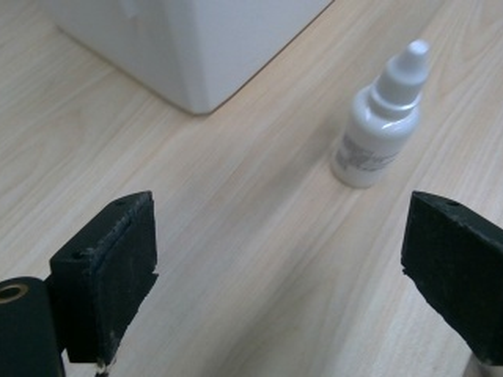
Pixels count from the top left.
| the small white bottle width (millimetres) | 28 |
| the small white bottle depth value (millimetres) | 146 |
